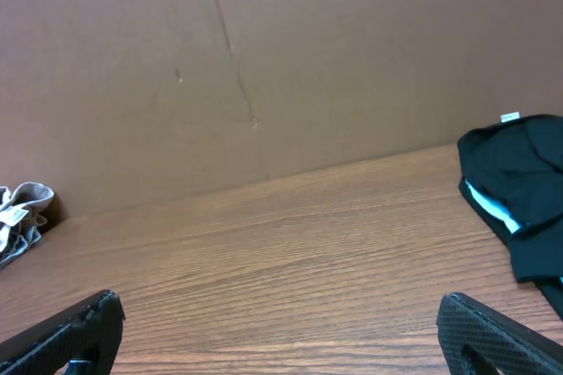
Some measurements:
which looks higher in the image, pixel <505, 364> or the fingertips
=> In the image, the fingertips appear higher than pixel <505, 364>.
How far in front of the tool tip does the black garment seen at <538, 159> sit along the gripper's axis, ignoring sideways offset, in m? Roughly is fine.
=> Close to 0.30m.
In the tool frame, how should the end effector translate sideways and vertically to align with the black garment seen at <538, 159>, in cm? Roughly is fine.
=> It's 30cm to the right and 6cm down in the gripper's frame.
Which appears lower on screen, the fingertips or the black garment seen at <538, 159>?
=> In the camera image, the fingertips appear lower than the black garment seen at <538, 159>.
